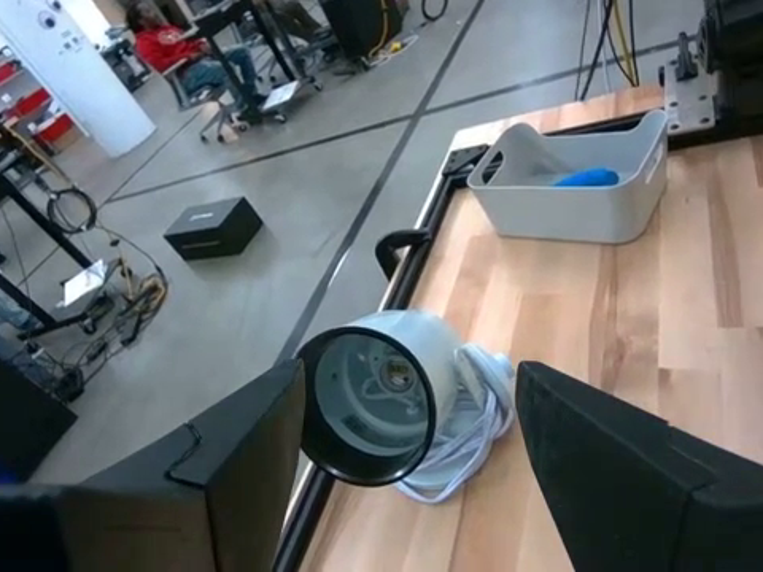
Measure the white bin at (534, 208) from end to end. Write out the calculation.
Physical span ≈ 20.2 cm
Edges: (473, 193), (666, 173)
Span in the image = sqrt((666 - 473)^2 + (193 - 173)^2) = 194 px
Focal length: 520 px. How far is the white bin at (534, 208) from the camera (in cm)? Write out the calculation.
Distance from the camera = focal length * physical span / span in the image = 520 * 20.2 / 194 = 54.1 cm
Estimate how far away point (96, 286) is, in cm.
304.6
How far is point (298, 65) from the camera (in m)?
4.131
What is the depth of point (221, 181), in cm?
376.4
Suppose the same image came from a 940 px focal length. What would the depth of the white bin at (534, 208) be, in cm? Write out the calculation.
Distance from the camera = focal length * physical span / span in the image = 940 * 20.2 / 194 = 97.9 cm
